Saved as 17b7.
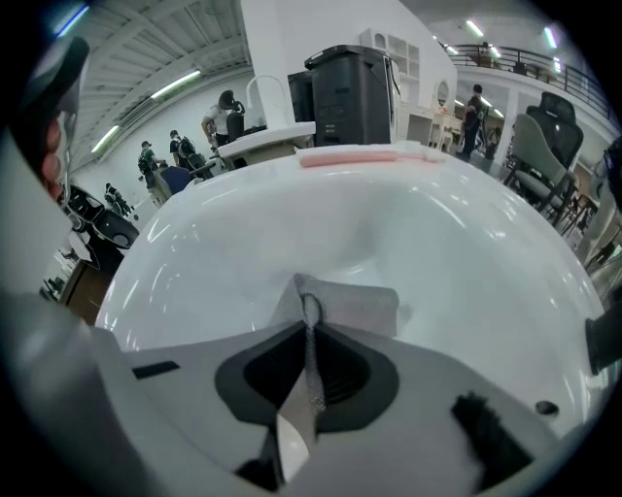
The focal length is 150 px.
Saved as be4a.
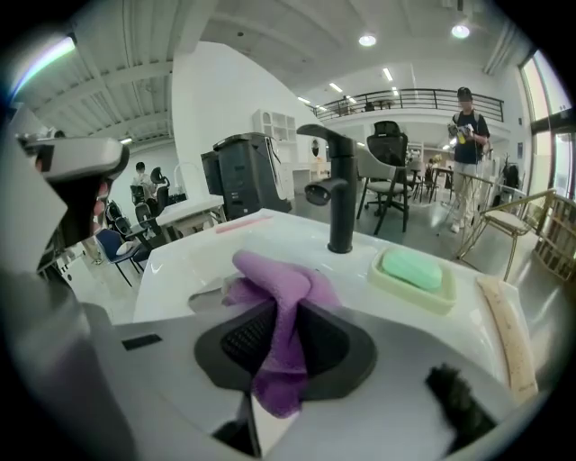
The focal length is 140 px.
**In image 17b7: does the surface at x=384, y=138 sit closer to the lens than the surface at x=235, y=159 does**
Nope

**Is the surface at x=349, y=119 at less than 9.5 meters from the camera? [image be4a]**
Yep

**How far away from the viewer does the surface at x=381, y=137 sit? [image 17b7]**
0.881 meters

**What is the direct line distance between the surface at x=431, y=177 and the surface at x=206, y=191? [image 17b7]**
0.244 meters

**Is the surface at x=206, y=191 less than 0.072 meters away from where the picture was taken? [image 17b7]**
Nope

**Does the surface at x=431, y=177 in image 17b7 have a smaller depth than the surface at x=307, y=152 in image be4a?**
Yep

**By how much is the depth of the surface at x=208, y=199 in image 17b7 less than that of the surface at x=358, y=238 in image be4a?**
0.123 meters

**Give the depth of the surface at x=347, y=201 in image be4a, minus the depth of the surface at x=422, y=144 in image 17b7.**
-1.576 meters

